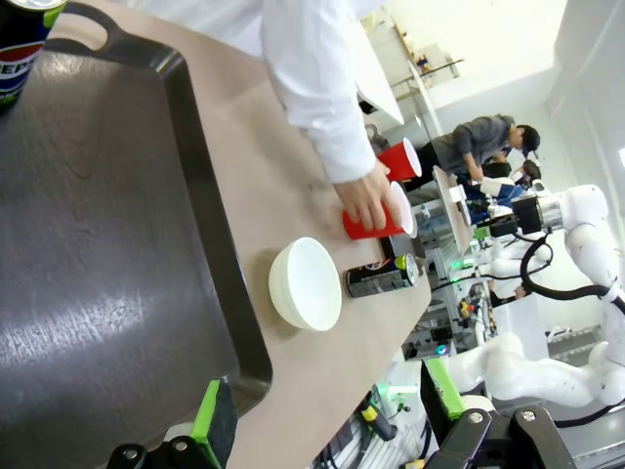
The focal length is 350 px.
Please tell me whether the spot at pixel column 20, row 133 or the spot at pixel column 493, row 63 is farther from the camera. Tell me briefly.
I'd go with the spot at pixel column 493, row 63.
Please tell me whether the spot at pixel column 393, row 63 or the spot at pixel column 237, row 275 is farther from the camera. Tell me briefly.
I'd go with the spot at pixel column 393, row 63.
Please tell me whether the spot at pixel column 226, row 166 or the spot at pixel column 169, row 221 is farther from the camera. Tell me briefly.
I'd go with the spot at pixel column 226, row 166.
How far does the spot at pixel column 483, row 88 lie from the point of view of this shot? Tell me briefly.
Estimated at 331.1cm.
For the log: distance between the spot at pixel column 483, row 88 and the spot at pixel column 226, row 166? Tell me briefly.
roughly 390.4cm
